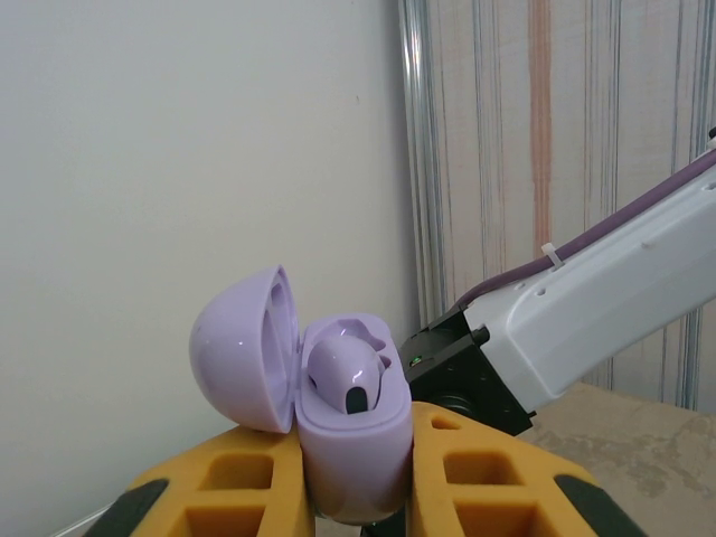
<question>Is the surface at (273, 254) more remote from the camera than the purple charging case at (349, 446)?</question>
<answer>Yes.</answer>
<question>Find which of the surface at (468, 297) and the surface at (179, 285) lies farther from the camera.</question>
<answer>The surface at (179, 285).</answer>
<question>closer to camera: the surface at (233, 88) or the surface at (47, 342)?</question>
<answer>The surface at (47, 342).</answer>
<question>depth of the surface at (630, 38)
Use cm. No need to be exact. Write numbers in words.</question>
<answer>Sixty-four centimetres.</answer>
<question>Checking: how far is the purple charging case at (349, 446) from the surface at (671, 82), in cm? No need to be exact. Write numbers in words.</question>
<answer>Seventy-seven centimetres.</answer>
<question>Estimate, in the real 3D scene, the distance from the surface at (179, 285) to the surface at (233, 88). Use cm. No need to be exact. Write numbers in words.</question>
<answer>Thirty-two centimetres.</answer>
